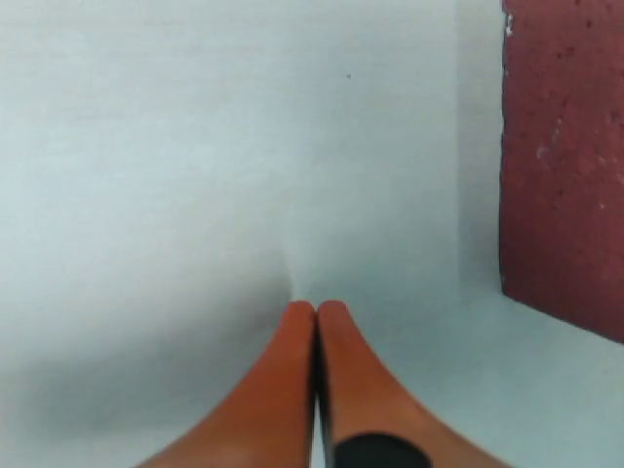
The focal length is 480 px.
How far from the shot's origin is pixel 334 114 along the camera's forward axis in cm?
13.0

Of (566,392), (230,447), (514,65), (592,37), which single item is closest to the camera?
(230,447)

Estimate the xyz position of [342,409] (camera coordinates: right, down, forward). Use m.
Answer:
(0.005, 0.029, 0.072)

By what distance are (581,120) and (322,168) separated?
2.83 inches

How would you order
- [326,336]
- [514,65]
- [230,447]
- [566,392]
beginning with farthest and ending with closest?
1. [566,392]
2. [514,65]
3. [326,336]
4. [230,447]

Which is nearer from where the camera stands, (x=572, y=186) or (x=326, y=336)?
(x=326, y=336)

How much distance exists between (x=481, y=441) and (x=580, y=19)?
148mm

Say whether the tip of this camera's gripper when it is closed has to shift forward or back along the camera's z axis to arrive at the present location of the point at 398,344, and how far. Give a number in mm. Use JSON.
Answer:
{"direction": "forward", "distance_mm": 37}

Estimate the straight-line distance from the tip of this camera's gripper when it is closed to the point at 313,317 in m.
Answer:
0.02

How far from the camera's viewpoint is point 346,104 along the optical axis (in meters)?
0.13

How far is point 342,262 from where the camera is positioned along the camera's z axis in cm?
14.1

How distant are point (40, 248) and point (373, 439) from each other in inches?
3.24

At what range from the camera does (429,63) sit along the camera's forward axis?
14.0 centimetres

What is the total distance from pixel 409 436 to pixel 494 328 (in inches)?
4.87

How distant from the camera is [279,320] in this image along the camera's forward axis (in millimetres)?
135

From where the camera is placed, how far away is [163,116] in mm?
111

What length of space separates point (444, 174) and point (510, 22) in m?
0.05

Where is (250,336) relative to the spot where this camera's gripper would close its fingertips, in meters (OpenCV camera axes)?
(-0.018, 0.002, 0.013)

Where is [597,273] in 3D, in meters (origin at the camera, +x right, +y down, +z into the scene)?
(0.080, 0.017, 0.136)

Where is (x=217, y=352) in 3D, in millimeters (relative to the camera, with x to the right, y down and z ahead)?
(-25, 38, 129)

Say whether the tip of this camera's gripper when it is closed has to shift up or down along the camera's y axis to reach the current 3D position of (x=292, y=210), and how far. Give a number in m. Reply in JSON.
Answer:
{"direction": "up", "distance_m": 0.032}

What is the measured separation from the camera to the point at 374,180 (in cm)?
14.0

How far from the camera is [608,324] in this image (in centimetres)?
13.5

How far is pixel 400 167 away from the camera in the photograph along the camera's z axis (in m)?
0.14

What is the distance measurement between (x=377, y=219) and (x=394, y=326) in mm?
37

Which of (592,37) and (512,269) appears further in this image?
(512,269)
